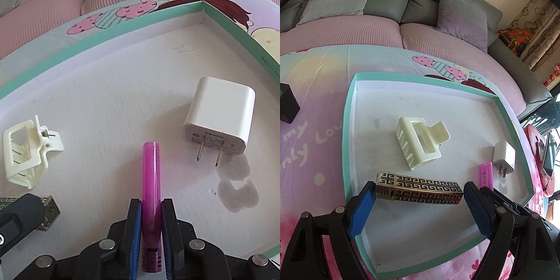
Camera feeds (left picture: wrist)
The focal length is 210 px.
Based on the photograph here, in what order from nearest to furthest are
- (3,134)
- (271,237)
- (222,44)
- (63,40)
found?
1. (271,237)
2. (3,134)
3. (222,44)
4. (63,40)

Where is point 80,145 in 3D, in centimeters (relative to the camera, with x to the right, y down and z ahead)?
(-4.9, 0.4, 16.6)

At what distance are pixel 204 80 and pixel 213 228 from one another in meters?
0.097

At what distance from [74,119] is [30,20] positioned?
450mm

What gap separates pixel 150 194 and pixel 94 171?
0.055 m

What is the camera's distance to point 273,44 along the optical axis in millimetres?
166

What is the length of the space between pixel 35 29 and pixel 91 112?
364 mm

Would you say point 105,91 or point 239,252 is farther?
point 105,91

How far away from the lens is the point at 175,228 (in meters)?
0.089

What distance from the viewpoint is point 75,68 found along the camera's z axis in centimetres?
21.5

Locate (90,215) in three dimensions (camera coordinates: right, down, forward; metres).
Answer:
(-0.036, 0.053, 0.136)

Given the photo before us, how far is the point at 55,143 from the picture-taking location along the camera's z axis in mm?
162

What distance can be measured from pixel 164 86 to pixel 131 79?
0.033m

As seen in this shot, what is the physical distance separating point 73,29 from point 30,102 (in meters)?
0.153

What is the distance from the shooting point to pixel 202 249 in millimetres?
72

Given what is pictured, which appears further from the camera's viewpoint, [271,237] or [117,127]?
[117,127]

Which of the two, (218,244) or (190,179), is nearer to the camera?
(218,244)

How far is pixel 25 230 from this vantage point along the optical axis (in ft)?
0.288

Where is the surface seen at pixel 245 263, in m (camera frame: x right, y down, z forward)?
(0.042, 0.049, 0.063)

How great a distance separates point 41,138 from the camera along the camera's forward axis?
0.471 feet

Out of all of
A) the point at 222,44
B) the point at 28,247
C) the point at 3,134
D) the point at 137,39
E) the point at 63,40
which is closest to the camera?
the point at 28,247

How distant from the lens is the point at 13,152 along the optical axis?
14.6 cm

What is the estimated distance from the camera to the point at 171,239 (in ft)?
0.265
